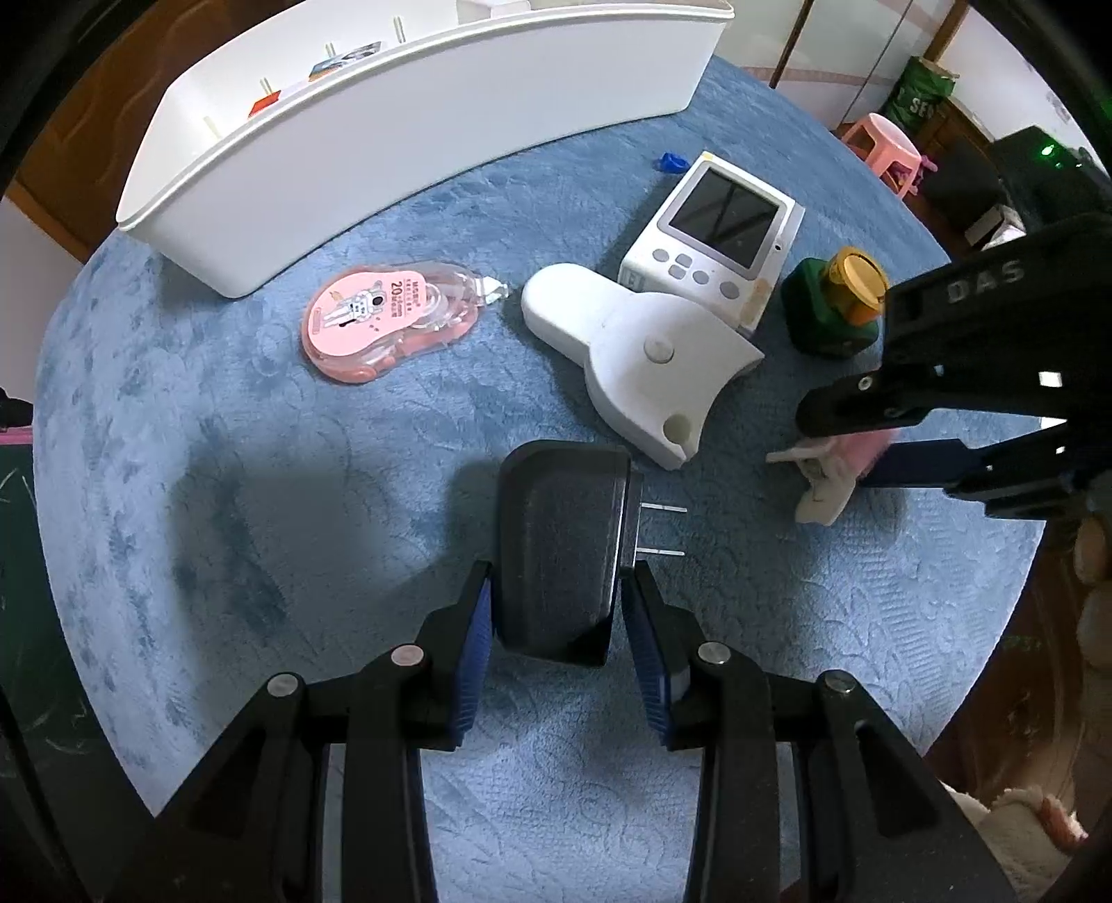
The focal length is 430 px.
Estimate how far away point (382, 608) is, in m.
0.131
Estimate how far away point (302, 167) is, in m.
0.110
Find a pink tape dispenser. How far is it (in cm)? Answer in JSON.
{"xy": [372, 318], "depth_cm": 13.5}
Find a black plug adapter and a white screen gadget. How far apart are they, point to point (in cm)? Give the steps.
Black plug adapter: at (569, 499), depth ≈ 10.2 cm
White screen gadget: at (716, 246), depth ≈ 13.9 cm
Difference in the image plane ≈ 10.7 cm
Depth difference = 13.9 - 10.2 = 3.7 cm
Straight-line distance = √(difference in the image plane² + depth difference²) = √(10.7² + 3.7²) = 11.3 cm
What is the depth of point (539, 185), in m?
0.166
